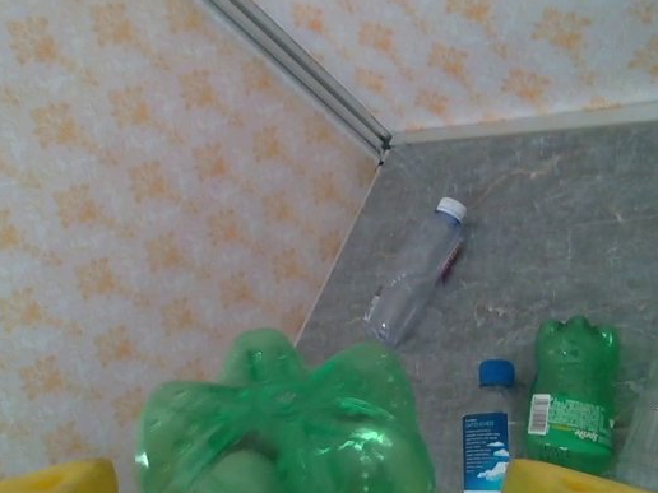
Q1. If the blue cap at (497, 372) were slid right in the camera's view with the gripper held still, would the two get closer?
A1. No.

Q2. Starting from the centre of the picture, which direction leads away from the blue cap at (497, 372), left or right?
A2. Left.

